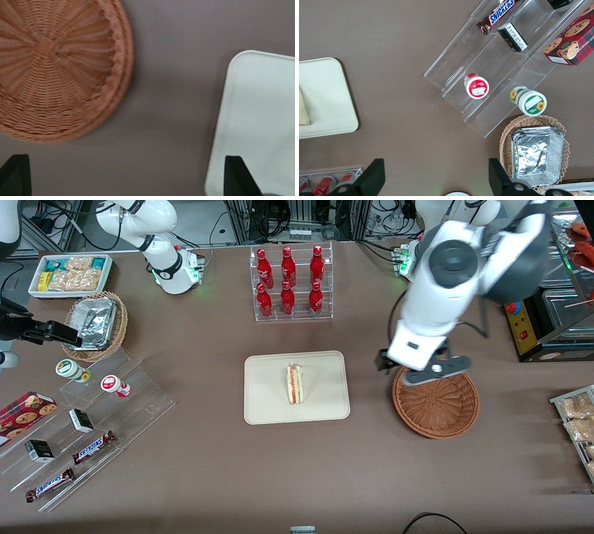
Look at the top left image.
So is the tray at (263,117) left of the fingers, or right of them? Right.
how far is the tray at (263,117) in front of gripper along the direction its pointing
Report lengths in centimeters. Roughly 35.3 cm.
